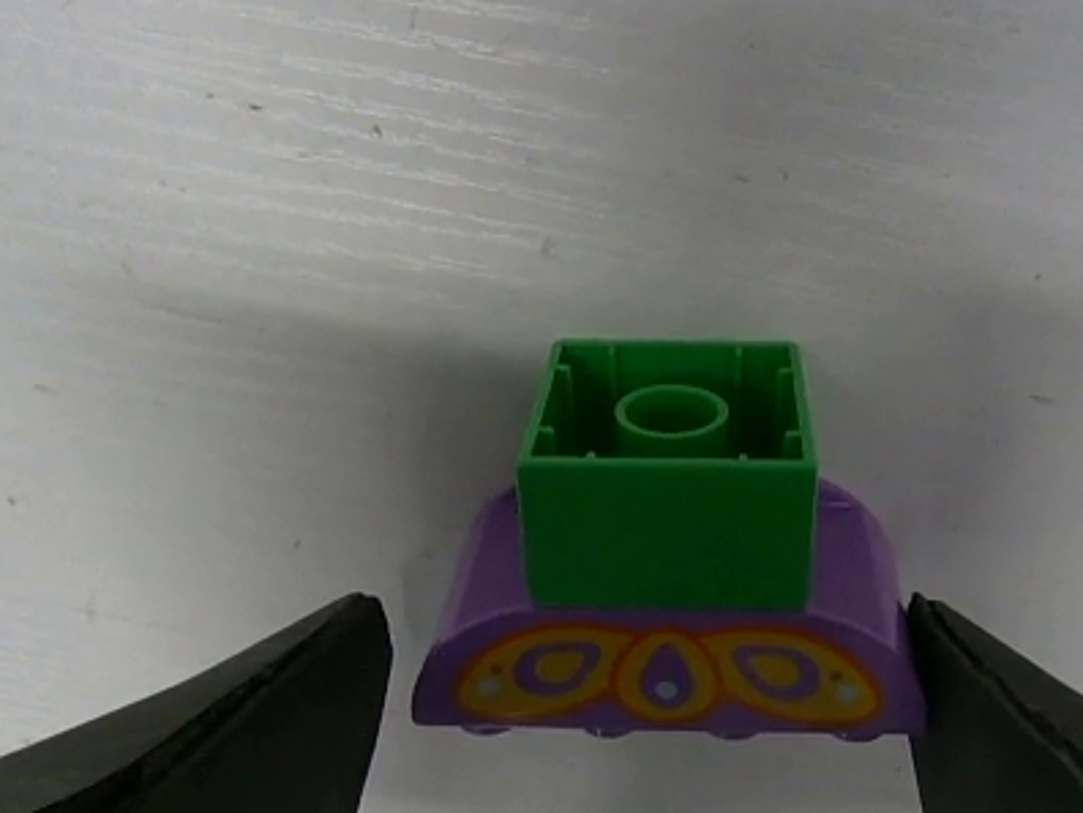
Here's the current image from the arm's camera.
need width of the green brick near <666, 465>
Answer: 3.1cm
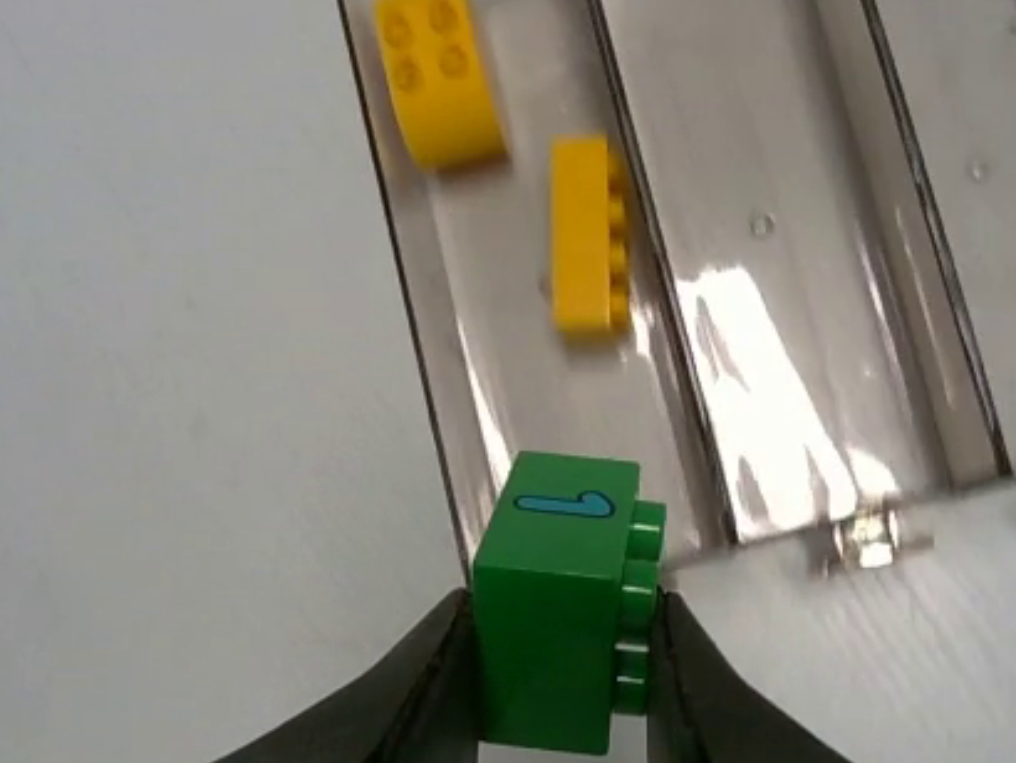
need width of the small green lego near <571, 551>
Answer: 2.5cm
